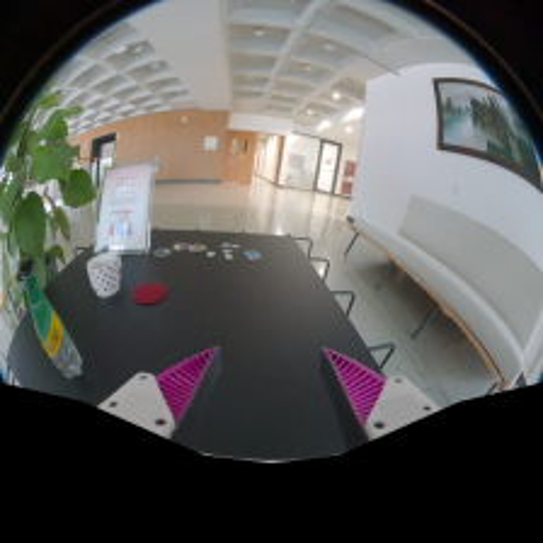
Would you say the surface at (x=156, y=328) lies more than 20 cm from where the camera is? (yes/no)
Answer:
Yes.
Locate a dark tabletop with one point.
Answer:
(x=243, y=328)
